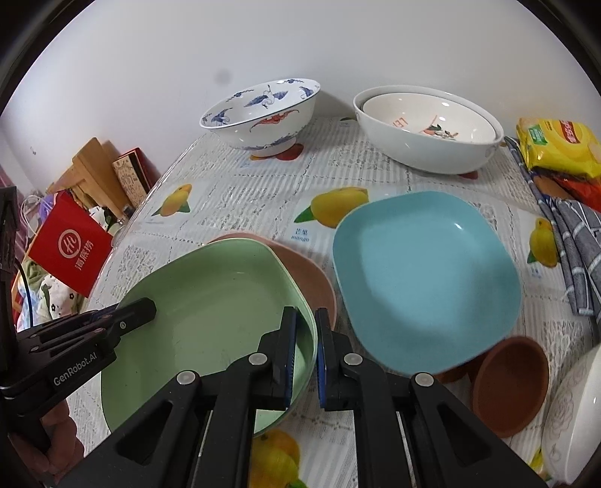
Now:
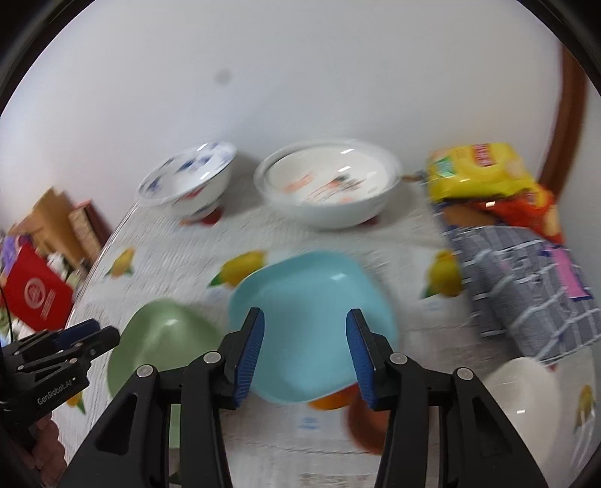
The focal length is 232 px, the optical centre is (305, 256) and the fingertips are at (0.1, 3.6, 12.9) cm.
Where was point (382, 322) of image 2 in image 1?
[506, 281]
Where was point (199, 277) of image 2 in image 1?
[280, 211]
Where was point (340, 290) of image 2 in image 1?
[459, 238]
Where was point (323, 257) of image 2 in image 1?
[440, 198]
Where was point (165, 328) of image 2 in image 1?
[234, 270]
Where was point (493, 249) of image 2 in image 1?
[585, 225]
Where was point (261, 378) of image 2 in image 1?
[370, 333]
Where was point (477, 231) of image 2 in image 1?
[570, 204]
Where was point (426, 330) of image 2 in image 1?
[533, 298]
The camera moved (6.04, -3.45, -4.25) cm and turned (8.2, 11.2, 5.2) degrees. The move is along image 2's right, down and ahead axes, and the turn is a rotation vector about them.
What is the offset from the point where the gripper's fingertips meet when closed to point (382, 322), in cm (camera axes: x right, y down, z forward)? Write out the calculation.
Match in image 1: (506, 281)
Lens distortion: too large to triangulate
Depth ≈ 19.4 cm
Right of the camera ≈ 7.0 cm
Down from the camera ≈ 6.0 cm
From the fingertips = (right, down, depth) - fingertips = (7.0, 6.0, 19.4) - (0.1, 3.6, 12.9) = (6.9, 2.4, 6.5) cm
Would closing now pinch that exact spot? no
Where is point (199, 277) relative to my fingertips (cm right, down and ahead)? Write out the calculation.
Match in image 1: (280, 211)
Lens distortion: too large to triangulate
Depth ≈ 27.1 cm
Right of the camera ≈ -13.4 cm
Down from the camera ≈ 2.7 cm
From the fingertips = (right, down, depth) - fingertips = (-13.4, 2.7, 27.1) - (0.1, 3.6, 12.9) = (-13.5, -0.9, 14.2) cm
Would closing now pinch that exact spot? no
